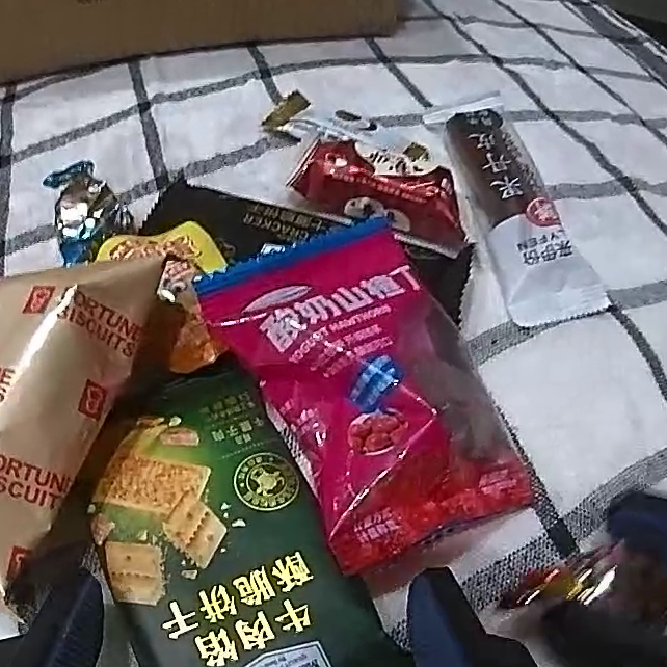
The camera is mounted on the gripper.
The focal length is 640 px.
<question>On which side should I place a label so it sits over the tan biscuit bag near (16,374), left or right?
A) right
B) left</question>
<answer>B</answer>
<question>Suppose someone stood far beyond both objects, looking straight back toward the camera. Which would be farther from them, the black packet near (247,229) or the green cracker packet near (252,637)?
A) the green cracker packet
B) the black packet</question>
<answer>A</answer>
<question>If you read the photo like a line of English text, does the tan biscuit bag near (16,374) come before or after the middle?
A) after
B) before</question>
<answer>B</answer>
